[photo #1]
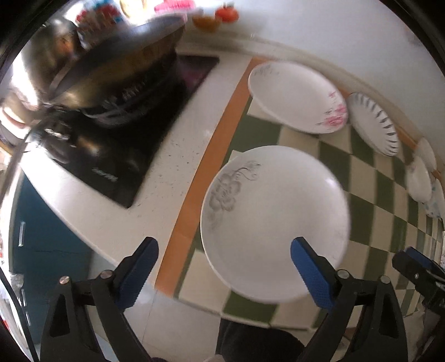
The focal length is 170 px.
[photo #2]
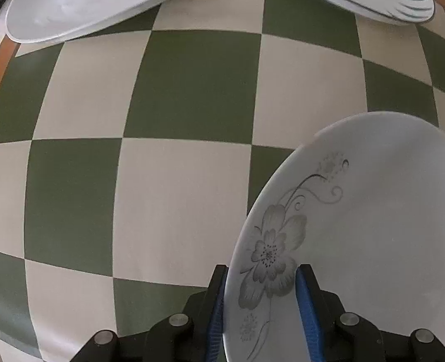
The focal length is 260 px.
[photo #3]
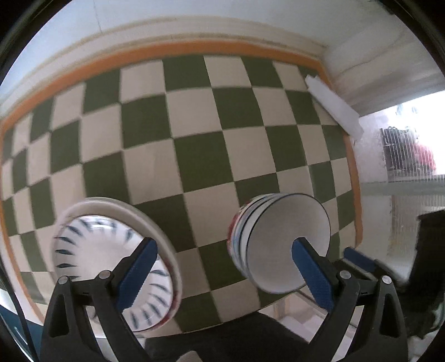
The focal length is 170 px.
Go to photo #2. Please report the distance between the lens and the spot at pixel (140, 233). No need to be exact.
13 cm
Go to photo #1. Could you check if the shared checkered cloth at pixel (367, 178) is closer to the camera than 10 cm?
no
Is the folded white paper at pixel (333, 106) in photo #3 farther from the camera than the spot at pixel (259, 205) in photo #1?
yes
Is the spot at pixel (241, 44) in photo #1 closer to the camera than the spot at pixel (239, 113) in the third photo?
no
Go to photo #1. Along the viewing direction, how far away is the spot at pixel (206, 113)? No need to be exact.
29 cm
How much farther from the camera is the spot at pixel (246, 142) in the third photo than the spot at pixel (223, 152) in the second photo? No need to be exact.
12 cm
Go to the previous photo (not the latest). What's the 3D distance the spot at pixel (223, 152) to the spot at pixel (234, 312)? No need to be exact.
8 cm
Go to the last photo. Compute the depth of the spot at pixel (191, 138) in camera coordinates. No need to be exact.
23 cm
